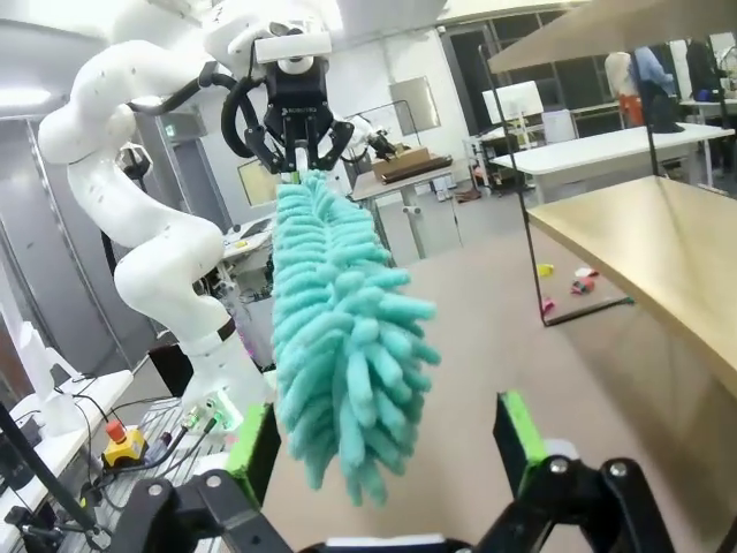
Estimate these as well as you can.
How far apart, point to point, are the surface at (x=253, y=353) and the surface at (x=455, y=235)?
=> 210.7 centimetres
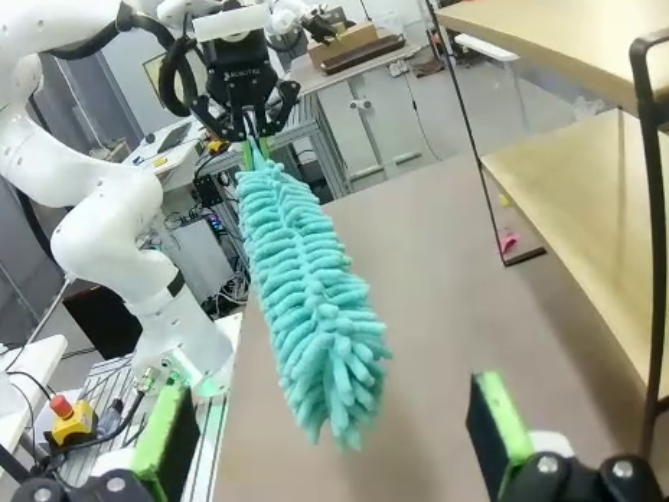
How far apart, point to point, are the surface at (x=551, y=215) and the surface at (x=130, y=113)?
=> 619.3 centimetres
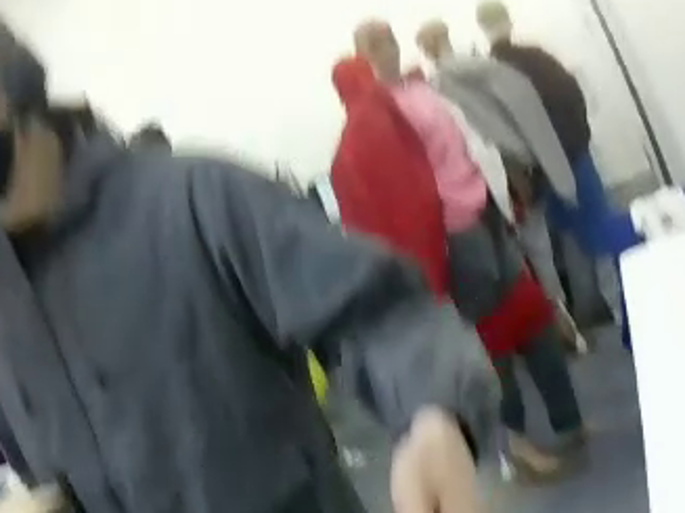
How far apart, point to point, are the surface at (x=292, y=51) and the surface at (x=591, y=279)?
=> 284.0 centimetres
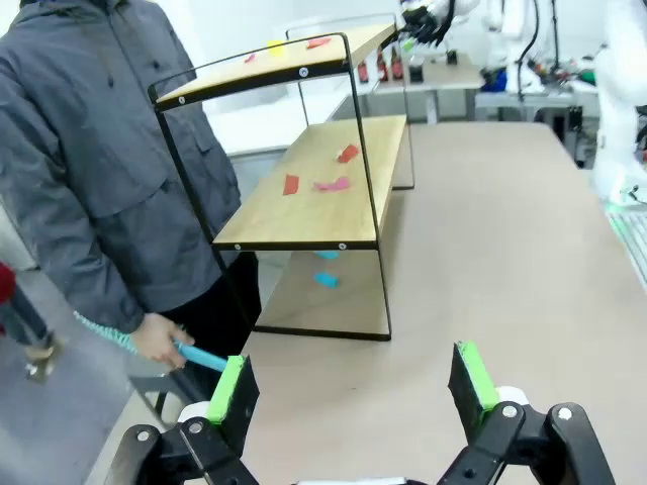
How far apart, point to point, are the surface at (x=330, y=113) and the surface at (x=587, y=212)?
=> 101.0 centimetres
